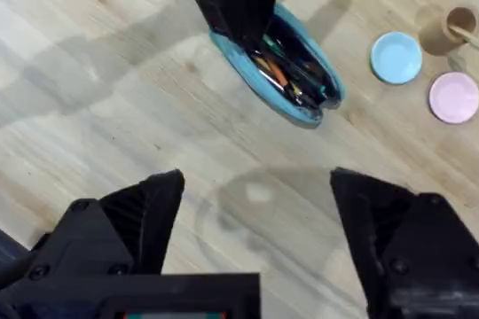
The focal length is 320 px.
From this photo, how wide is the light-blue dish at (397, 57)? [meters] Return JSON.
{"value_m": 0.081}
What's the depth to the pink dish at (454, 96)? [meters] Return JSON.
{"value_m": 0.506}
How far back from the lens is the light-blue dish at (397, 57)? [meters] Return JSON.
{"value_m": 0.501}
